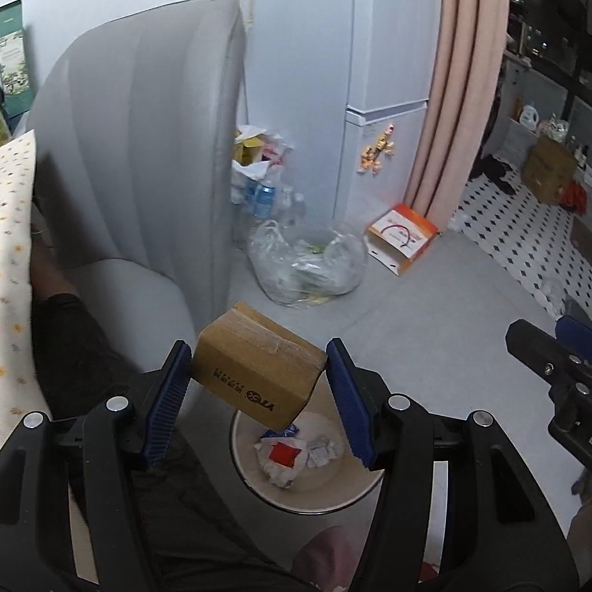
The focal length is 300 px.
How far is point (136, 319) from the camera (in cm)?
48.3
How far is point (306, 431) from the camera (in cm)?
58.2
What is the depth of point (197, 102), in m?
0.253
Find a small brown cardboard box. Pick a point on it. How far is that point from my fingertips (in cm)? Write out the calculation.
Where the fingertips would meet: at (255, 348), depth ~ 13.1 cm
Small brown cardboard box: at (257, 366), depth ~ 10.1 cm
Ahead = object depth - fingertip depth = 10.1 - 13.1 = -3.0 cm
Right of the fingertips ~ 0.1 cm
Down from the fingertips ~ -0.1 cm
Distance = sqrt(ahead**2 + right**2 + down**2) = sqrt((-3.0)**2 + 0.1**2 + (-0.1)**2) = 3.0 cm
